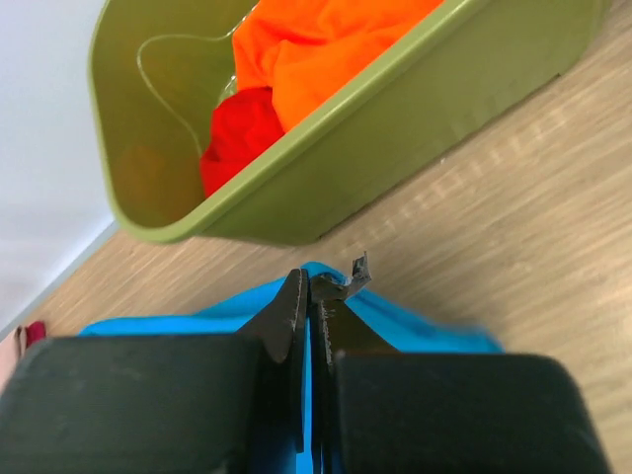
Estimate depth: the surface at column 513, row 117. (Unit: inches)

12.0

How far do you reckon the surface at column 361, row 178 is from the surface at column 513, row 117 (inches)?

5.4

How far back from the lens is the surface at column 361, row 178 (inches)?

11.0

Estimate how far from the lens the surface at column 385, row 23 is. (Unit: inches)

12.2

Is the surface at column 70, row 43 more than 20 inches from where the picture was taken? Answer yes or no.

No

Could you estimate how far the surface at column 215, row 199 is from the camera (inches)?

8.8

